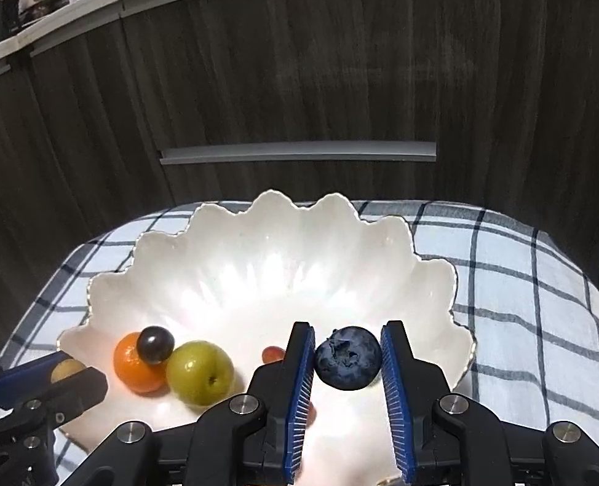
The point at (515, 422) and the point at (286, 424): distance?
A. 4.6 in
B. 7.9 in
B
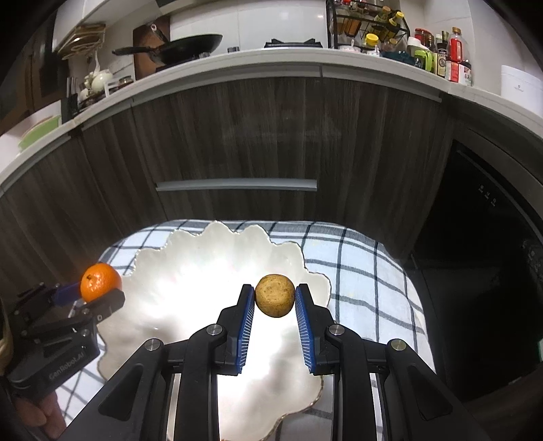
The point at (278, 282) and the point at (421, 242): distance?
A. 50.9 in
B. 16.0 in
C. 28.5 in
C
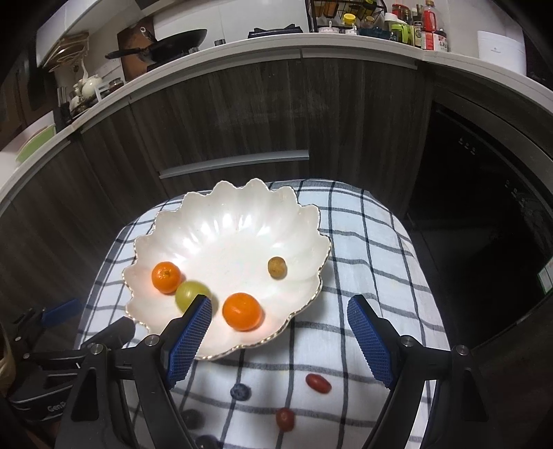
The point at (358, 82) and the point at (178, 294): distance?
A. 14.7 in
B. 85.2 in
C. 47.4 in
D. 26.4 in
D
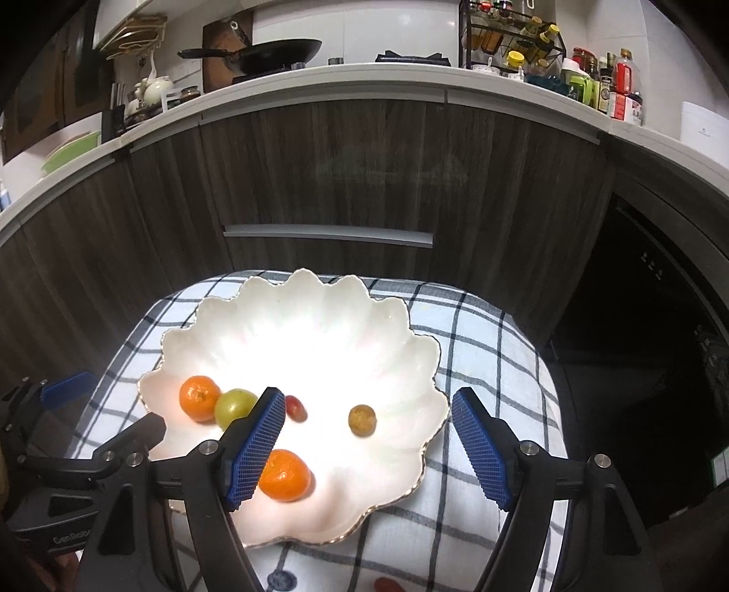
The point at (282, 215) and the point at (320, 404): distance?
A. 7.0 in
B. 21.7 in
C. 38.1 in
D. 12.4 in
B
